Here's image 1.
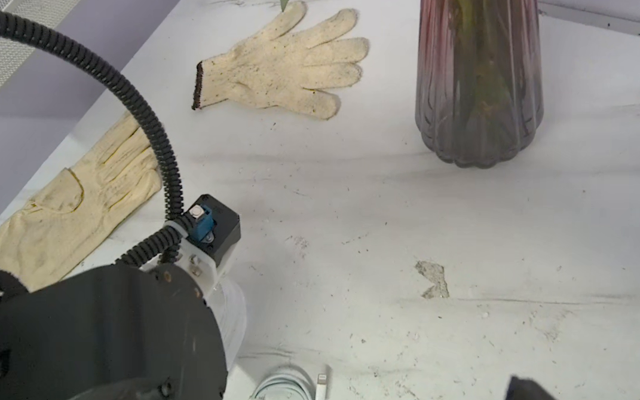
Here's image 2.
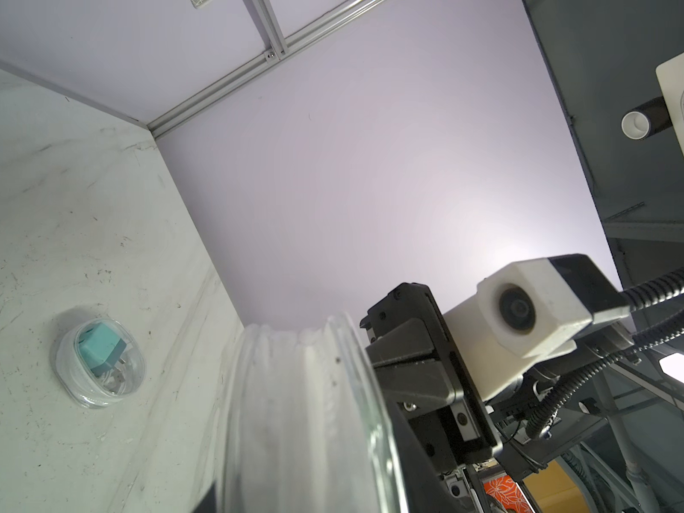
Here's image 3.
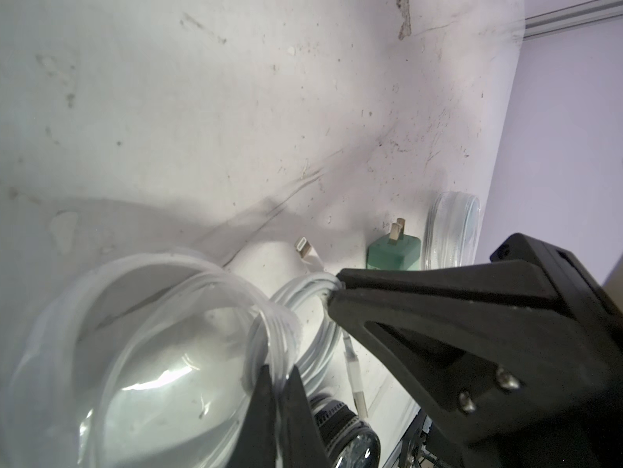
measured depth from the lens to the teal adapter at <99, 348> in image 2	0.34 metres
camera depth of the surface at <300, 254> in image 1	0.38 metres
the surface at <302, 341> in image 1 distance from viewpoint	0.35 metres
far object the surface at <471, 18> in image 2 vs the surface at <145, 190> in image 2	the surface at <471, 18> in image 2
